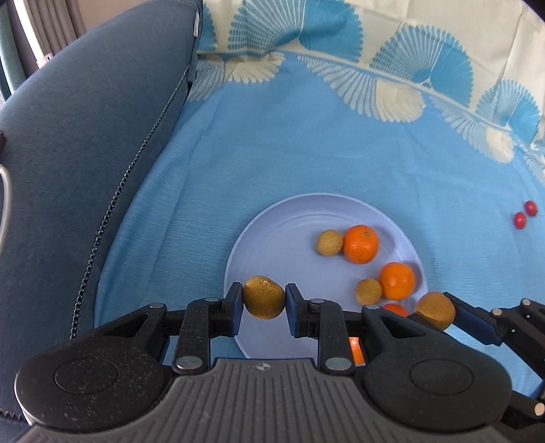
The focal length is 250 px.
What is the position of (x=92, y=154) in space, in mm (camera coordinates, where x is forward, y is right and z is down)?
(181, -155, -66)

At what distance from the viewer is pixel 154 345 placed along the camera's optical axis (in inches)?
2.79

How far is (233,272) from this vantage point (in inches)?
8.25

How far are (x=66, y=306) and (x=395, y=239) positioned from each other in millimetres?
315

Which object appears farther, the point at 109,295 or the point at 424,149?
the point at 424,149

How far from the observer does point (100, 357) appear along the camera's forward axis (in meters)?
0.054

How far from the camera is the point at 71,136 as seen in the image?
15.6 centimetres

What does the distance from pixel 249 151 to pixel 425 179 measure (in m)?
0.247

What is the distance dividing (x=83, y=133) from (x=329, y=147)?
0.930 feet

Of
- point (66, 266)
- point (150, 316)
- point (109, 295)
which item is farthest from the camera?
point (109, 295)

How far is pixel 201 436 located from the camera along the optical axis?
1.41 inches

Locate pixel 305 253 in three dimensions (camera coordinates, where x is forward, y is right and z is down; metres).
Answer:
(0.238, 0.037, 0.024)

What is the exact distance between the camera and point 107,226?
0.215 meters

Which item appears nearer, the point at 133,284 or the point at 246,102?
the point at 133,284

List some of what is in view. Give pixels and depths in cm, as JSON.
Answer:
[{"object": "round brown fruit", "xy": [264, 302], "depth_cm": 12.8}, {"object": "cloth", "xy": [290, 136], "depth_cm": 31.5}, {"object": "pale blue plate", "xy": [273, 222], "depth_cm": 23.9}, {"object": "blue-grey sofa cushion", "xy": [85, 136], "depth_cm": 17.1}]

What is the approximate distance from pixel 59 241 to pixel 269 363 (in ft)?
0.614

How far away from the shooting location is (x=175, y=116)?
32.5 centimetres

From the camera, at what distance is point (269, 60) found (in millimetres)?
379
